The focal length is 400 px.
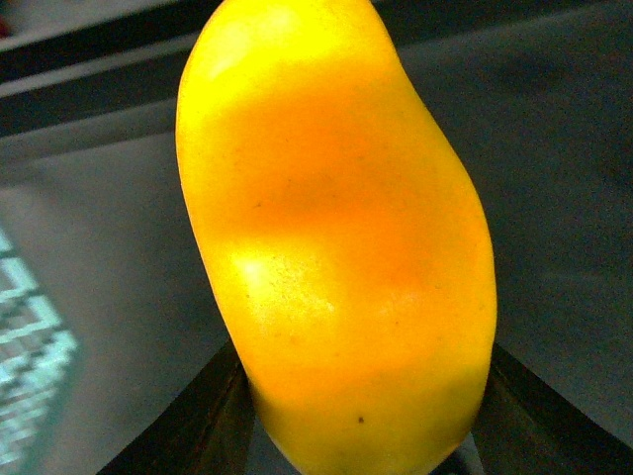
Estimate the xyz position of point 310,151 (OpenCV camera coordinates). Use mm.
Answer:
(-1, -16, 68)

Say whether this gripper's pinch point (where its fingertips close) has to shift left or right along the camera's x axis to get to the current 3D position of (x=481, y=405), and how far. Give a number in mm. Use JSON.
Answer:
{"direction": "right", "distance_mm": 26}

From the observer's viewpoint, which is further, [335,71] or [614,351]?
[614,351]

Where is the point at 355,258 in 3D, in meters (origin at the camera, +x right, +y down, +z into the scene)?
(0.007, 0.003, 0.066)

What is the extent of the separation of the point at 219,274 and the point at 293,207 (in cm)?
1.9

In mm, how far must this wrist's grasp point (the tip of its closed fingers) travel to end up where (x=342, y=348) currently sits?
35

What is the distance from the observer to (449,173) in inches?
2.82

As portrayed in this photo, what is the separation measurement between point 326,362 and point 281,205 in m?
0.028

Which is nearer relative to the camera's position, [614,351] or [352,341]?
[352,341]

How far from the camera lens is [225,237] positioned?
0.071 metres

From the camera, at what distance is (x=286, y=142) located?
6.8 cm

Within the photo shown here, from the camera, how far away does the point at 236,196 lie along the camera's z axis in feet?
0.228

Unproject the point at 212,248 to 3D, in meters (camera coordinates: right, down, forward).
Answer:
(-0.019, 0.001, 0.073)

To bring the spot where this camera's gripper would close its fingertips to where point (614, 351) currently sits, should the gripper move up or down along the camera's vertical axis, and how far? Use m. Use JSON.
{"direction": "down", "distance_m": 0.067}

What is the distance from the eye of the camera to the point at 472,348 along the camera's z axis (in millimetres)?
71

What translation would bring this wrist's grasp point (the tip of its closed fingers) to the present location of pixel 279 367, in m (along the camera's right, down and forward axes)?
(-0.014, 0.000, -0.031)

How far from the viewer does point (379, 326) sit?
6.6cm

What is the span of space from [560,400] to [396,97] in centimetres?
6.1

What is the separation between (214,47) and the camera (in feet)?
0.238

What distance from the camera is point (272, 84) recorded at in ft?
0.226

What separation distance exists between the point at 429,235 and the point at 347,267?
15 millimetres

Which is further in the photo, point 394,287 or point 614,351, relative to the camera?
point 614,351

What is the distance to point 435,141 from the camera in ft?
0.240

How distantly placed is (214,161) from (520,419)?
0.071 meters
